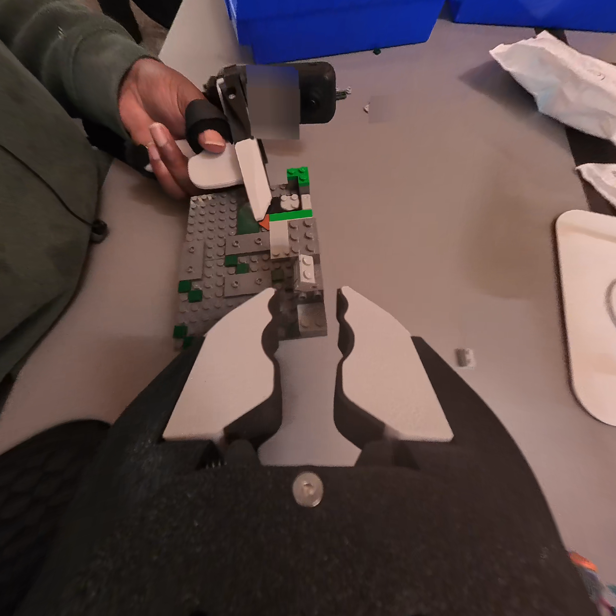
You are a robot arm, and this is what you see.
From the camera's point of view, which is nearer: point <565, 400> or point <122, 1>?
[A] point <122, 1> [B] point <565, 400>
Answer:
B
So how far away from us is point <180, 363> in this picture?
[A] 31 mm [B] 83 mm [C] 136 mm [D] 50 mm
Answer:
B
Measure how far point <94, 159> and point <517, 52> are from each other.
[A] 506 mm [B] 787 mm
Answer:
A
